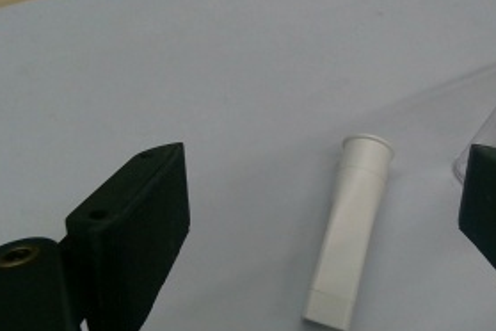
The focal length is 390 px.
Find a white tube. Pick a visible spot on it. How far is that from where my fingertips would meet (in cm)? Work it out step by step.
Where the fingertips would meet: pixel (333, 189), depth ~ 11.4 cm
White tube: pixel (367, 150), depth ~ 18.4 cm
Forward = object depth - fingertip depth = 18.4 - 11.4 = 7.0 cm
Right of the fingertips ~ 2.2 cm
Down from the fingertips ~ -1.4 cm
Total distance = sqrt(forward**2 + right**2 + down**2) = sqrt(7.0**2 + 2.2**2 + (-1.4)**2) = 7.5 cm
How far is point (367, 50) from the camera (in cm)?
24.8
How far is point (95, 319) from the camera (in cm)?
7.1
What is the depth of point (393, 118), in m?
0.22
